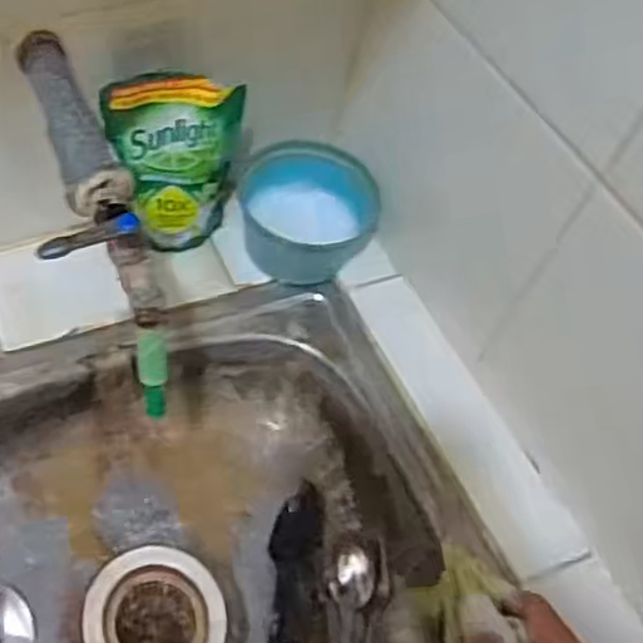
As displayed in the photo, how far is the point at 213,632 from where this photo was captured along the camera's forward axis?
2.090ft

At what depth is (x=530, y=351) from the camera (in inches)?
26.32

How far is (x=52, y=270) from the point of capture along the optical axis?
2.022 ft

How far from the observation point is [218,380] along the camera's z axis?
2.300 feet

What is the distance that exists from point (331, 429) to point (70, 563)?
0.237 metres

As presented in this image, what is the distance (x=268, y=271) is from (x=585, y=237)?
0.788 feet

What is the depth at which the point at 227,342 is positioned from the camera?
0.670 metres

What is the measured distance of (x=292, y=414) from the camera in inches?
28.32

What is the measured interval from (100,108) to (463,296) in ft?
1.099

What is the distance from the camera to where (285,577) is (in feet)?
2.173

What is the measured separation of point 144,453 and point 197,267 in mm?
163

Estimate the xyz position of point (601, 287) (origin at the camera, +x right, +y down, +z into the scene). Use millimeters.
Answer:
(191, -28, 628)

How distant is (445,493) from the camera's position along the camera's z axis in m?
0.623

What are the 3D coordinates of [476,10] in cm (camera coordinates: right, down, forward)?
(9.7, -20.1, 53.3)

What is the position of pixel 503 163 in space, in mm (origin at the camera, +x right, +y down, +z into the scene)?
(134, -124, 653)

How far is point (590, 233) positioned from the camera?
2.050 ft
